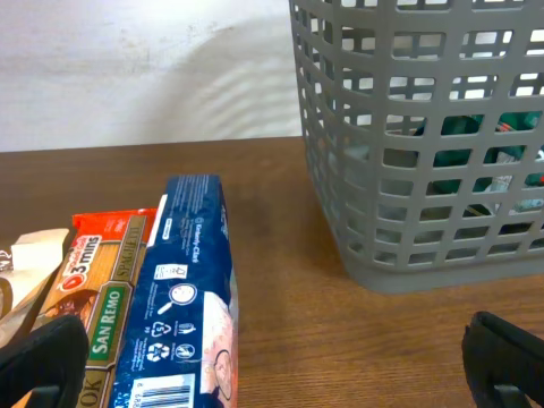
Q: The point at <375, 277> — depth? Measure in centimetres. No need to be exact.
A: 32 cm
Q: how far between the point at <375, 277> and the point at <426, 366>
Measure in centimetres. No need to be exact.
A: 8 cm
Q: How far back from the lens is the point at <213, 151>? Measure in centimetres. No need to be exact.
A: 58 cm
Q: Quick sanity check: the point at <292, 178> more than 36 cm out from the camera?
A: yes
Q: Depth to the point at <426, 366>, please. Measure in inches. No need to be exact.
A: 10 in
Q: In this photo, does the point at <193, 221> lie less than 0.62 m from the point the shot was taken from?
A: yes
